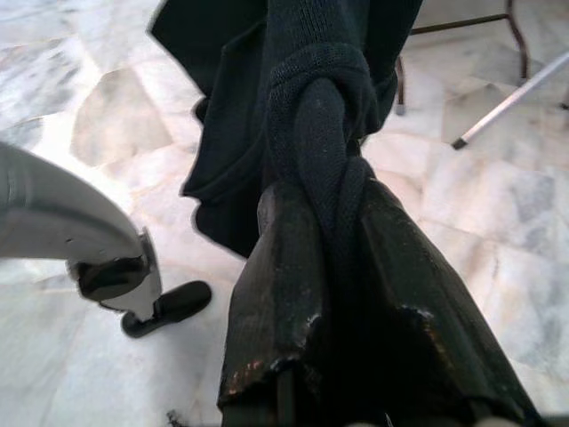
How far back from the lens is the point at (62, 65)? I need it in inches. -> 40
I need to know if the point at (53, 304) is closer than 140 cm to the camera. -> Yes
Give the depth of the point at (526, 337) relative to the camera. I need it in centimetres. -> 73
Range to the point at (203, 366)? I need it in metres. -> 0.68
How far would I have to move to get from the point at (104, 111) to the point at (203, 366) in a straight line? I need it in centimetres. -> 71
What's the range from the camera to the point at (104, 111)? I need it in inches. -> 38
